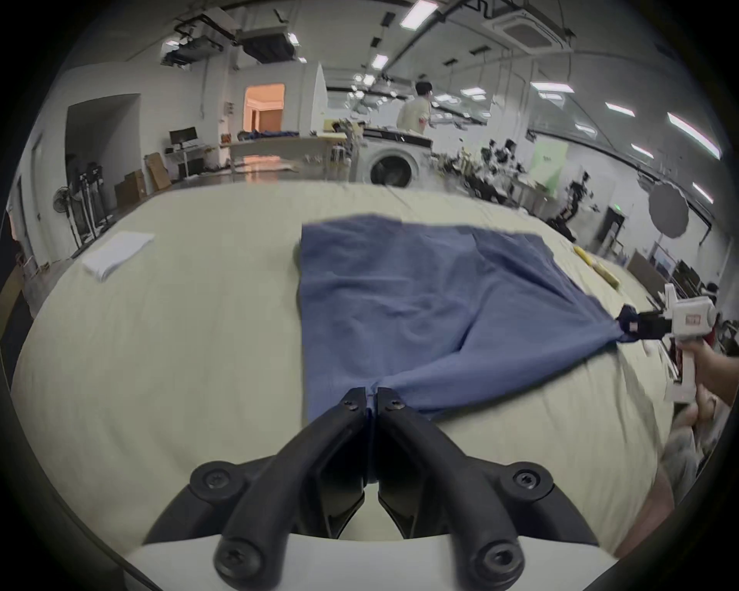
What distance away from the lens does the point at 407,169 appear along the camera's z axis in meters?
1.647

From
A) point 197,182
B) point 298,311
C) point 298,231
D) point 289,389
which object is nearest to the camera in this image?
point 289,389

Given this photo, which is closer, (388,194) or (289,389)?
(289,389)

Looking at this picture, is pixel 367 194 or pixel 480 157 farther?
pixel 480 157

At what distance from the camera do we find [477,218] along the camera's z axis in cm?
61.8

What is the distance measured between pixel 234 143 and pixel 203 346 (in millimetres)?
1575

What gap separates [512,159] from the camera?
11.202ft

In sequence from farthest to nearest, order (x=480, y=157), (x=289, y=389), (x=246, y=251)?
(x=480, y=157), (x=246, y=251), (x=289, y=389)

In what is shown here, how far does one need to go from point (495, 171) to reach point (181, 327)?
5482 millimetres

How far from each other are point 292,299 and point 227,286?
0.091 m

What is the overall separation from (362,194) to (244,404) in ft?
2.062

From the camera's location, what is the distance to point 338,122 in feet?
15.967

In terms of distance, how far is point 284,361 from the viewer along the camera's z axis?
17.7 cm

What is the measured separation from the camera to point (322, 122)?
5248 mm

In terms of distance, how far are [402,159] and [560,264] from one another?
1533 mm

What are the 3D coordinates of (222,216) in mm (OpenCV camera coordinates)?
(-329, -178, 395)

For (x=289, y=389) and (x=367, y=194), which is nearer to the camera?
(x=289, y=389)

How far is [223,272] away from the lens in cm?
25.3

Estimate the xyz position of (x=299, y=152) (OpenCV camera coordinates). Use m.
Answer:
(-0.491, -1.005, 1.260)

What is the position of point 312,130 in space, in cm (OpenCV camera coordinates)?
(-160.6, -464.9, 483.5)

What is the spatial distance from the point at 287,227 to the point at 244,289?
183 mm

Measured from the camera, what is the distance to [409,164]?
156.7 cm

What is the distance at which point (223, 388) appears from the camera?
0.144 m
